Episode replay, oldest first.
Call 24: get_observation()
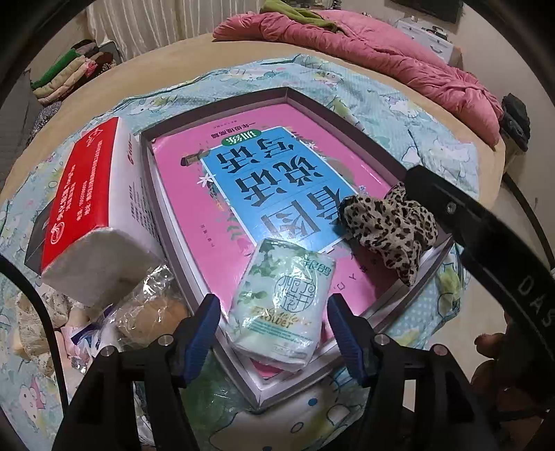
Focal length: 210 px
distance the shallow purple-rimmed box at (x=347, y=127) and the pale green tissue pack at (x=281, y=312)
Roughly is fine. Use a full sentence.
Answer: The actual distance between the shallow purple-rimmed box at (x=347, y=127) and the pale green tissue pack at (x=281, y=312) is close to 22 cm.
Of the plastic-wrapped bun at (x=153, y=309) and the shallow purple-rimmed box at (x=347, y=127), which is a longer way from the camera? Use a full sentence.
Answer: Of the plastic-wrapped bun at (x=153, y=309) and the shallow purple-rimmed box at (x=347, y=127), the more distant from the viewpoint is the shallow purple-rimmed box.
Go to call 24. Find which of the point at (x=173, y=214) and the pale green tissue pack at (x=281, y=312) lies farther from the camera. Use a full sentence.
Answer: Between the pale green tissue pack at (x=281, y=312) and the point at (x=173, y=214), the one that lies farther from the camera is the point at (x=173, y=214).
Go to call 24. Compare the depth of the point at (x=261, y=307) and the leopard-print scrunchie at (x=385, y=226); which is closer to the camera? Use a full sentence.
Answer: Between the leopard-print scrunchie at (x=385, y=226) and the point at (x=261, y=307), the nearer to the camera turns out to be the point at (x=261, y=307).
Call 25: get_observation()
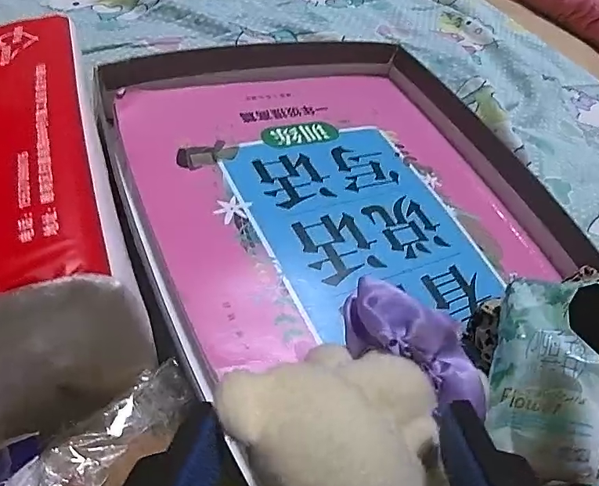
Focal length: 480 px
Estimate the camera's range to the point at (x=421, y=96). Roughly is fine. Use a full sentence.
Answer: The camera is separated from the point at (x=421, y=96) by 34 cm.
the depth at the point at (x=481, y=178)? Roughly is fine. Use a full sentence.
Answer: The range from the camera to the point at (x=481, y=178) is 30 cm.
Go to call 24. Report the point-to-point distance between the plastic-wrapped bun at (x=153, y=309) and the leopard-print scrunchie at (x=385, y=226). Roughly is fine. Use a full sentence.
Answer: The distance from the plastic-wrapped bun at (x=153, y=309) to the leopard-print scrunchie at (x=385, y=226) is 17 cm.
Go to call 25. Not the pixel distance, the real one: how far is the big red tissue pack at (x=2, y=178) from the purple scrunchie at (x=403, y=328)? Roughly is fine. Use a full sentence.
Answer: The purple scrunchie at (x=403, y=328) lies at a distance from the big red tissue pack at (x=2, y=178) of about 13 cm.
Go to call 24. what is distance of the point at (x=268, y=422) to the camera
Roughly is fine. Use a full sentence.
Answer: The depth at the point at (x=268, y=422) is 11 cm.
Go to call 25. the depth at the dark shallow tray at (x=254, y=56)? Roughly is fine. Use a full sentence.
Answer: The distance from the camera to the dark shallow tray at (x=254, y=56) is 30 cm.
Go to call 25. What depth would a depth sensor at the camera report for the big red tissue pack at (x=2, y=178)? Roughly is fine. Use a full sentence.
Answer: From the lens, the big red tissue pack at (x=2, y=178) is about 12 cm away.
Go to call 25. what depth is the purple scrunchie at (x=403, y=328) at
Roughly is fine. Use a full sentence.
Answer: The purple scrunchie at (x=403, y=328) lies at roughly 14 cm from the camera.
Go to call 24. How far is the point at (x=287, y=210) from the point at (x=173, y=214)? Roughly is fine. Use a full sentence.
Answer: Measured point to point, the point at (x=287, y=210) and the point at (x=173, y=214) are 10 cm apart.
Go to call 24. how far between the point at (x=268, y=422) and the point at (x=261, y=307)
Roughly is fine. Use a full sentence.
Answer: The Euclidean distance from the point at (x=268, y=422) to the point at (x=261, y=307) measures 8 cm.
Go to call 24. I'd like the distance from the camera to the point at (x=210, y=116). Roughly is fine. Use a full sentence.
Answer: The range from the camera to the point at (x=210, y=116) is 24 cm.
